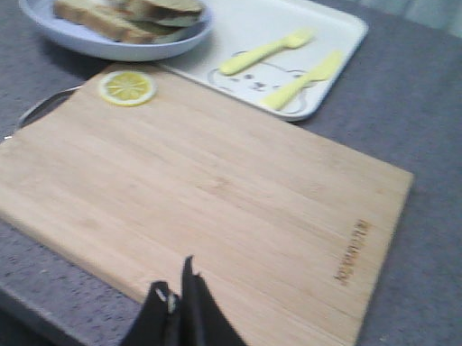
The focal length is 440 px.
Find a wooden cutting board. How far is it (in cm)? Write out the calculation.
Location: (284, 213)
Endpoints: (55, 109), (371, 294)
Size in pixels = sqrt((371 - 55)**2 + (294 - 109)**2) = 366 px
Real size ~ 31.6 cm
Distance = focal length * real size / size in pixels = 440 * 31.6 / 366 = 38.0 cm
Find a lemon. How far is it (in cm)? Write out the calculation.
Location: (122, 87)
Endpoints: (98, 88), (156, 88)
Size in pixels = 156 - 98 = 58 px
Real size ~ 5.9 cm
Distance = focal length * real size / size in pixels = 440 * 5.9 / 58 = 44.8 cm
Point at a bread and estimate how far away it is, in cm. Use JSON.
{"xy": [79, 8], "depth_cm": 51.3}
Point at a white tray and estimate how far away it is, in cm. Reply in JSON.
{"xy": [252, 15], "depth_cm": 62.3}
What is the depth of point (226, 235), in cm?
34.7
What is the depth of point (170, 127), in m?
0.430
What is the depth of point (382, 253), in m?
0.347
